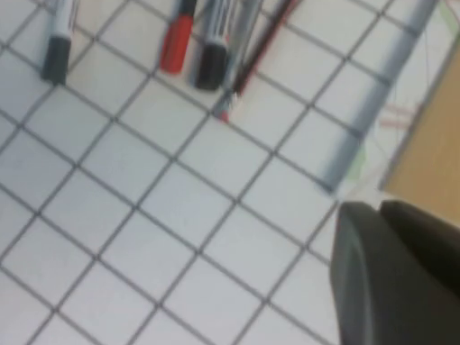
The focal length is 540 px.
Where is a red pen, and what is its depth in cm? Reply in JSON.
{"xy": [176, 41], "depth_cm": 36.0}
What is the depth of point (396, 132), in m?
0.317
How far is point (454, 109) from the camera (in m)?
0.313
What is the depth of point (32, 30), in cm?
37.8
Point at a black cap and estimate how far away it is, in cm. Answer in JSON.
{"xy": [214, 57], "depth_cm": 35.1}
